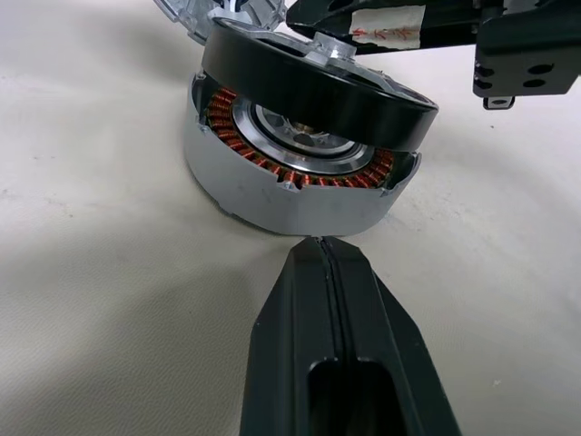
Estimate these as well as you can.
**Measure how far the motor housing at (290, 186) and the spoked rotor at (319, 85) are from each other.**
Somewhere around 3.1 centimeters.

**Tell me how far into the scene the motor housing at (290, 186) sits, measured from the camera.**
Around 11.1 centimeters.

**What's the distance from my viewpoint to the spoked rotor at (319, 85)?**
Estimated at 9.3 centimeters.

**Could you figure out which of the point at (21, 96) and the point at (392, 301) is farther away?**
The more distant is the point at (21, 96).

**Estimate how far from the lens the point at (223, 149) is.**
I'd say 11.2 centimeters.

**Say whether the point at (339, 311) sits closer to the lens than the point at (52, 160) does.**
yes

**Given 4 centimeters, is the point at (25, 286) nearer the camera than that?**
no

